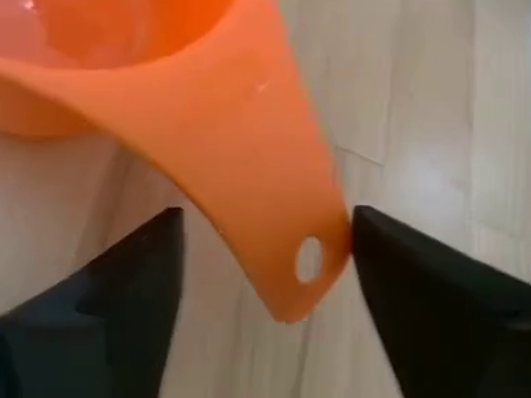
The off-center distance of the orange cup located at (73, 18) from the gripper centerline is 5.0 centimetres left.
The image puts the orange cup located at (73, 18) at a depth of 11.9 centimetres.
In the gripper's camera frame, the direction toward the orange cup located at (73, 18) is up.
